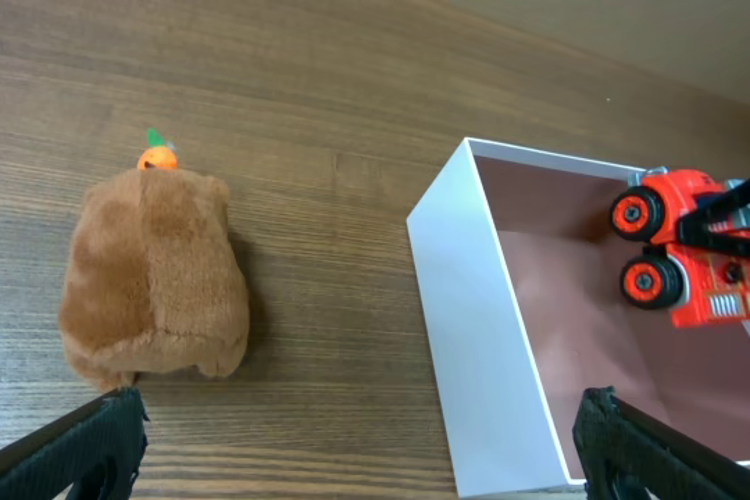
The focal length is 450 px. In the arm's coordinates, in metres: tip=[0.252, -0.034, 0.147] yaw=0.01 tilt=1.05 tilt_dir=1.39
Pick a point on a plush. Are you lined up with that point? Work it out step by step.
Plush: pixel (154, 278)
Going straight down, the gripper lands at: (258, 481)
Error right in the picture ≈ -0.058 m
Error up in the picture ≈ 0.064 m
Picture right, in the arm's axes = (cos(yaw), sin(yaw)) = (cos(0.01), sin(0.01)) = (1.000, 0.010)
Picture up, in the arm's axes = (-sin(yaw), cos(yaw)) = (-0.010, 1.000)
Move = error right * picture right + error up * picture up = -0.058 * (1.000, 0.010) + 0.064 * (-0.010, 1.000) = (-0.059, 0.063) m
Goal = tip + move = (0.252, -0.034) + (-0.059, 0.063) = (0.193, 0.029) m
Length of the move = sqrt((-0.059)^2 + 0.063^2) = 0.086 m
Lined up (within 0.02 m)? 0.086 >= 0.02, so no
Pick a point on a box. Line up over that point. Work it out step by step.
Box: pixel (486, 346)
Going straight down, the gripper lands at: (258, 481)
Error right in the picture ≈ 0.104 m
Error up in the picture ≈ 0.062 m
Picture right, in the arm's axes = (cos(yaw), sin(yaw)) = (cos(0.01), sin(0.01)) = (1.000, 0.010)
Picture up, in the arm's axes = (-sin(yaw), cos(yaw)) = (-0.010, 1.000)
Move = error right * picture right + error up * picture up = 0.104 * (1.000, 0.010) + 0.062 * (-0.010, 1.000) = (0.103, 0.063) m
Goal = tip + move = (0.252, -0.034) + (0.103, 0.063) = (0.355, 0.029) m
Length of the move = sqrt(0.103^2 + 0.063^2) = 0.121 m
Lined up before the move (within 0.02 m)? 0.121 >= 0.02, so no
